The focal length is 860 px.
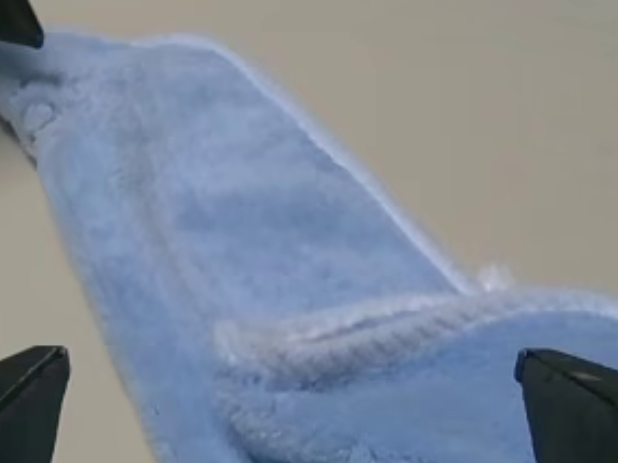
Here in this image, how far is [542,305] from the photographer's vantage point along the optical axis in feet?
0.780

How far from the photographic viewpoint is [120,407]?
0.747ft

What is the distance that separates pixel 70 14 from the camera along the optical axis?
0.439 m

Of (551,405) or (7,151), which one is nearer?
(551,405)

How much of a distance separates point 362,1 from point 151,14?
0.390ft

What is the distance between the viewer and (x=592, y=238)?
0.328 meters

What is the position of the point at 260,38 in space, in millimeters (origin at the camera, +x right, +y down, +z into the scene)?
(-25, -95, 436)

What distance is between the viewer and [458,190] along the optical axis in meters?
0.343

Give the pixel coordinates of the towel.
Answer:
(384, 420)

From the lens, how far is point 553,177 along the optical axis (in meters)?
0.361

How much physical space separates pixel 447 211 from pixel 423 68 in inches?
4.93

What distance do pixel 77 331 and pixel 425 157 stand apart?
6.73 inches

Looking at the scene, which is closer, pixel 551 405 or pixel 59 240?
pixel 551 405

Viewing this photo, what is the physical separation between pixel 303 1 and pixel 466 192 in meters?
0.190

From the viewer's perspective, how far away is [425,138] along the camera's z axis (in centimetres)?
37.4

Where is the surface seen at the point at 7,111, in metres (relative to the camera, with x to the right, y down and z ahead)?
(-0.119, -0.048, 0.334)

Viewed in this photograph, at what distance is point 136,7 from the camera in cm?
45.5
